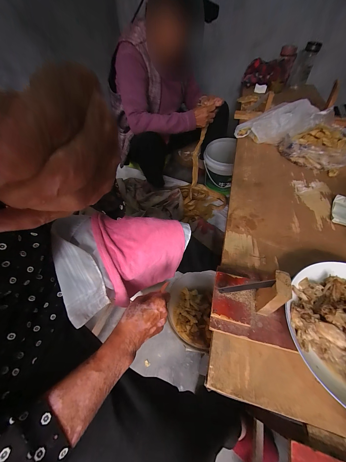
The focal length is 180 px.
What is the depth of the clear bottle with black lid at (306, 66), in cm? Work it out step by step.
Edges: (313, 41), (293, 88)
Real size parallel to the image plane ≈ 24.2 cm
Size in the image = sqrt((313 - 293)^2 + (88 - 41)^2) = 51 px
Depth = focal length * real size / size in the image = 180 * 24.2 / 51 = 85.4 cm
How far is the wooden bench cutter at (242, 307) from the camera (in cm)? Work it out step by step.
Edges: (209, 323), (287, 323)
Real size parallel to the image plane ≈ 12.3 cm
Size in the image = 287 - 209 = 78 px
Depth = focal length * real size / size in the image = 180 * 12.3 / 78 = 28.4 cm
